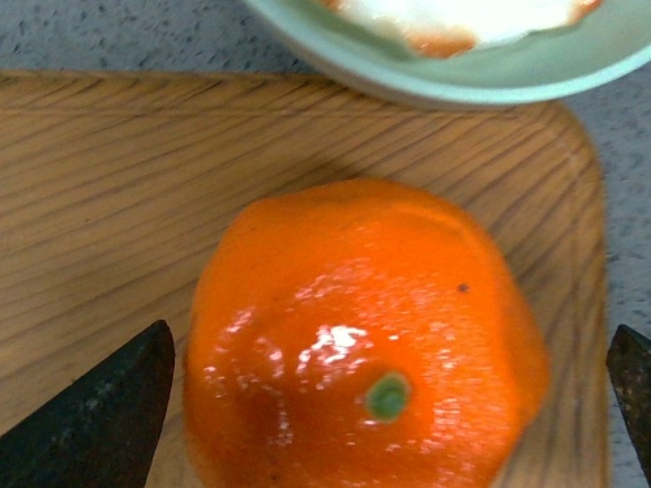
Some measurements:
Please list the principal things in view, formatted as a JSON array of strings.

["orange fruit", "wooden board", "pale green dish", "speckled grey surface", "dark gripper fingers"]

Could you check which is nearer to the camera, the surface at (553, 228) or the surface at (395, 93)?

The surface at (395, 93), it seems.

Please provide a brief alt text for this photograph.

Shiny orange fruit on a wooden board

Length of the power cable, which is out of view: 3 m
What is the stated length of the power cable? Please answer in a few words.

3 m

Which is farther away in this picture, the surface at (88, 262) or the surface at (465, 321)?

I'd go with the surface at (88, 262).

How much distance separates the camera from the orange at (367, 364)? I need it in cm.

8.1 cm from the camera.

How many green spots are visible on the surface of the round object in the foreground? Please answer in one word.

One

